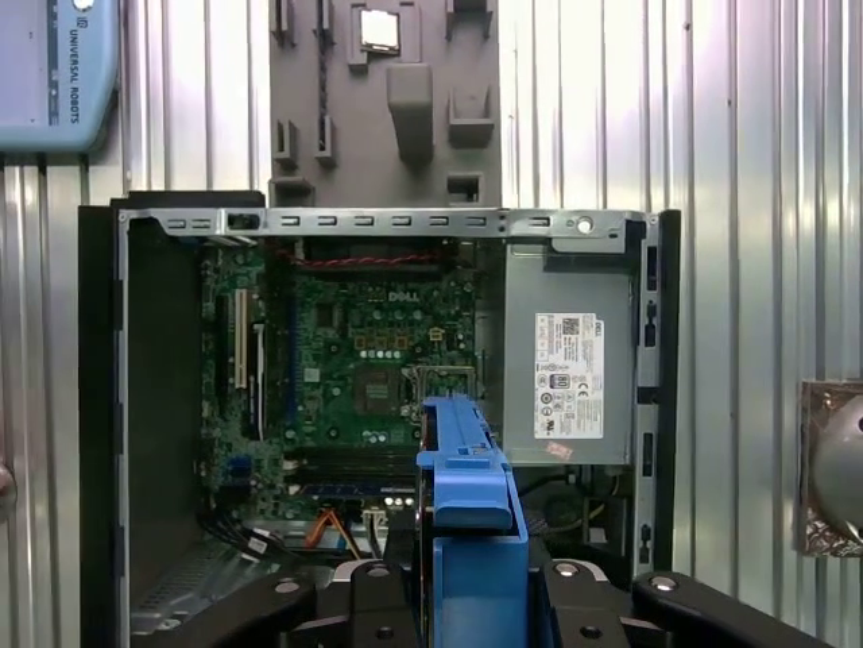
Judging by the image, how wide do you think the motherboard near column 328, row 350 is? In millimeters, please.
Maybe 242 mm.
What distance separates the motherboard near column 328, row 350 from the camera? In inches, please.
About 18.7 in from the camera.
